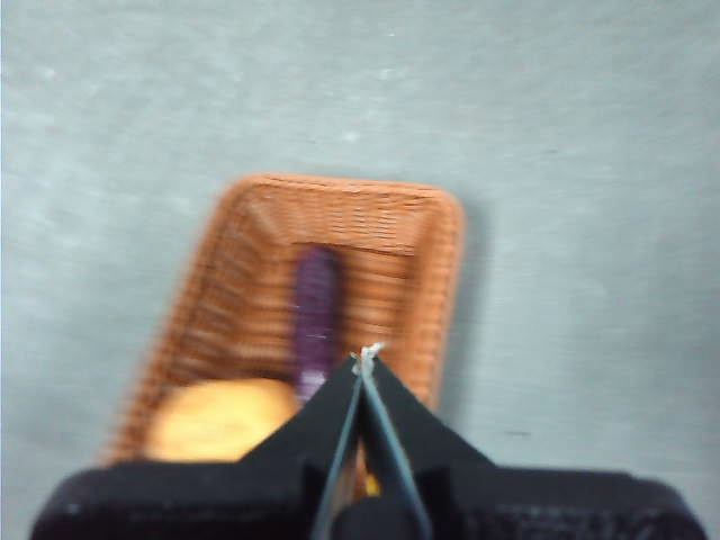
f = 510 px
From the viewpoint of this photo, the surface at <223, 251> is 38.9 cm away.
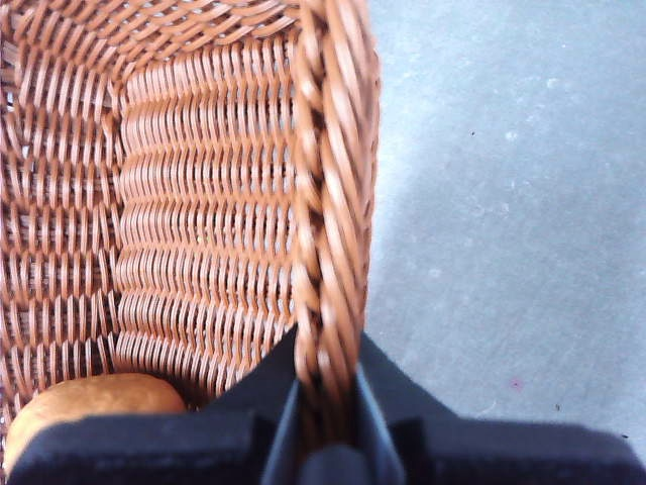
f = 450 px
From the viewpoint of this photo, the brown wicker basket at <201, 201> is 20.6 cm away.
